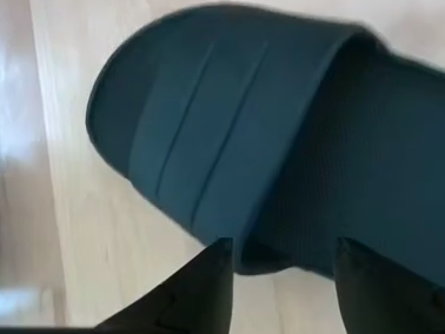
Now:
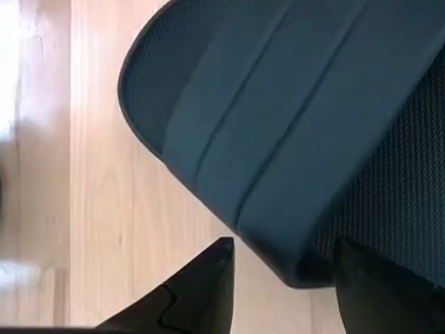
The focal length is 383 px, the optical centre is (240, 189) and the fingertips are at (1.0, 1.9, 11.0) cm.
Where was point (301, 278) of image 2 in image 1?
[249, 265]
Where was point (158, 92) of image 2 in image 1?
[120, 123]
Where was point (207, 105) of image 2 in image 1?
[160, 131]
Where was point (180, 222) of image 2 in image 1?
[155, 235]
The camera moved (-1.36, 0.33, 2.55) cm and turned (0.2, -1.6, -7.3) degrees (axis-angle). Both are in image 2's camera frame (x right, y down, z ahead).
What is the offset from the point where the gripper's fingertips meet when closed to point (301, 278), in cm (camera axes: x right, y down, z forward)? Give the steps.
Same point in image 1: (249, 265)
Lens distortion: small
With the camera's turn undone = (249, 265) rotated by (-0.2, 1.6, 7.3) degrees = (250, 268)
Shift in x = 250 - 301 = -51 px
Pixels from centre = 250 - 240 = 10 px
Depth = (focal length * move right - pixels from centre * move ahead) / shift = (383 * (-1.36) - 10 * 2.55) / (-51) = (-520.88 - 25.5) / (-51) = -546.38 / (-51) = 10.7 cm
Right of the camera = (x - centre x) * depth / focal length = (301 - 240) * 10.7 / 383 = 1.7 cm
Down from the camera = (y - centre y) * depth / focal length = (278 - 189) * 10.7 / 383 = 2.5 cm
From the fingertips = (right, down, depth) - fingertips = (1.7, 2.5, 10.7) - (1.0, 1.9, 11.0) = (0.7, 0.6, -0.3) cm
Between the fingers? yes
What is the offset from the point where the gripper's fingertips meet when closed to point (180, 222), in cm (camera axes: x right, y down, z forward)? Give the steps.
Same point in image 1: (155, 235)
Lens distortion: small
With the camera's turn undone = (155, 235) rotated by (-0.2, 1.6, 7.3) degrees = (161, 226)
Shift in x = 161 - 180 = -19 px
Pixels from centre = 161 - 240 = -79 px
Depth = (focal length * move right - pixels from centre * move ahead) / shift = (383 * (-1.36) - (-79) * 2.55) / (-19) = (-520.88 - (-201.45)) / (-19) = -319.43 / (-19) = 16.8 cm
Right of the camera = (x - centre x) * depth / focal length = (180 - 240) * 16.8 / 383 = -2.6 cm
Down from the camera = (y - centre y) * depth / focal length = (222 - 189) * 16.8 / 383 = 1.4 cm
From the fingertips = (right, down, depth) - fingertips = (-2.6, 1.4, 16.8) - (1.0, 1.9, 11.0) = (-3.6, -0.5, 5.8) cm
Between the fingers? no
